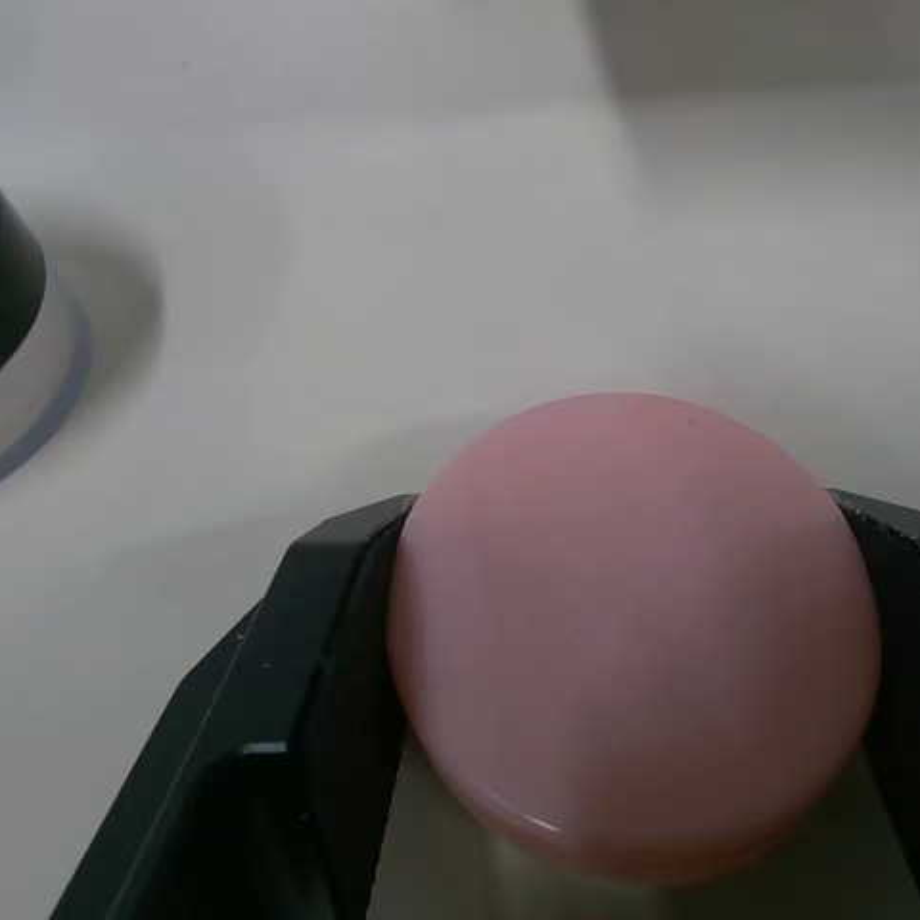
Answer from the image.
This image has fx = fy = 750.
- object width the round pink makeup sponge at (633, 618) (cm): 5.1
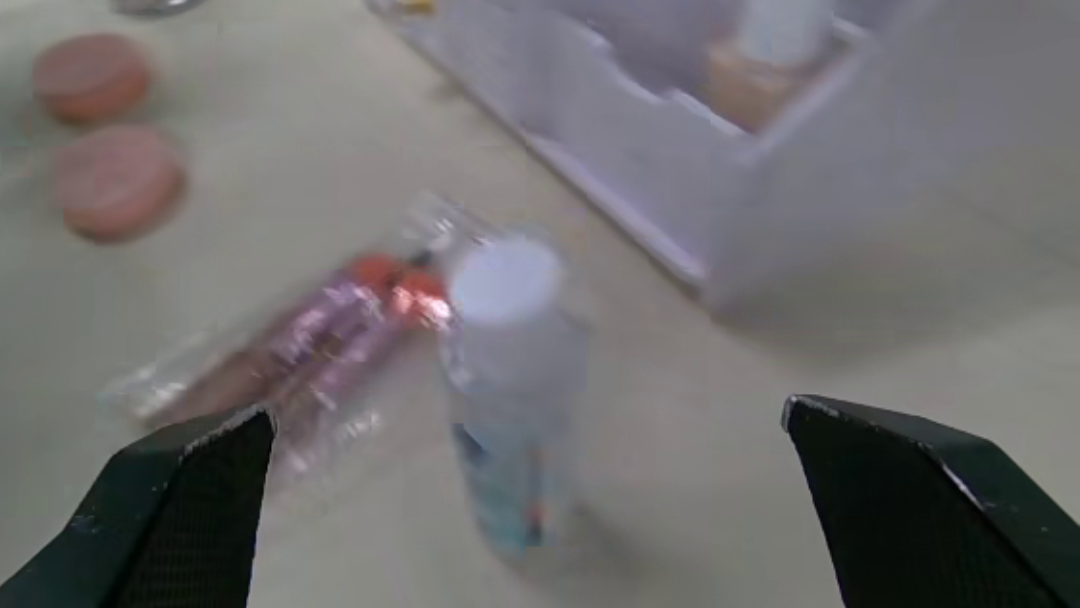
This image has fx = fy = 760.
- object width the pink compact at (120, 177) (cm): 5.0
